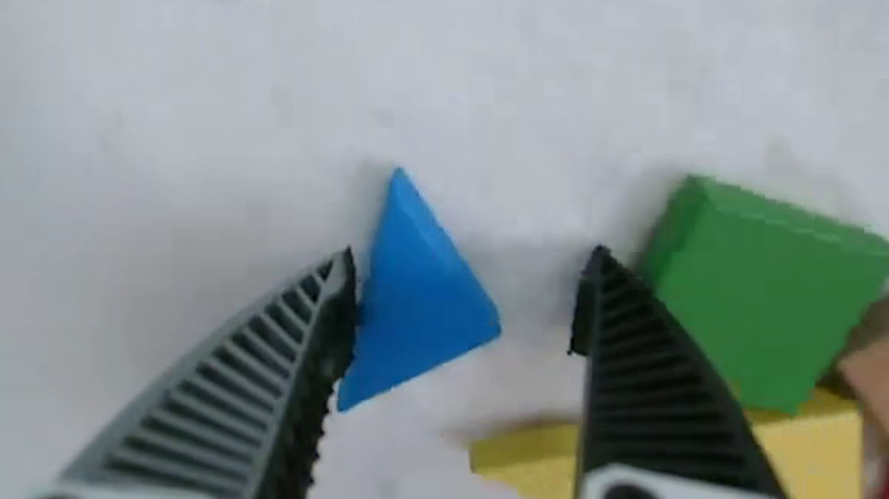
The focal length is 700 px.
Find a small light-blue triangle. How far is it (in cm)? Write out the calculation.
Pixel: (418, 300)
Opposite edges: (362, 288), (498, 318)
Apparent size = √((498 − 362)² + (318 − 288)²) = 139 px
Physical size ≈ 2.3 cm
Depth = focal length × physical size / apparent size = 700 × 2.3 / 139 = 11.6 cm
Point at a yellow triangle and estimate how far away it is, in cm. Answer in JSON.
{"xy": [812, 462], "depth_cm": 11.8}
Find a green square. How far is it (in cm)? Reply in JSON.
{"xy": [766, 294], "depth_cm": 10.8}
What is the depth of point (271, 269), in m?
0.124
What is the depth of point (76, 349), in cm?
13.2
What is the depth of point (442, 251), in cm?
11.0
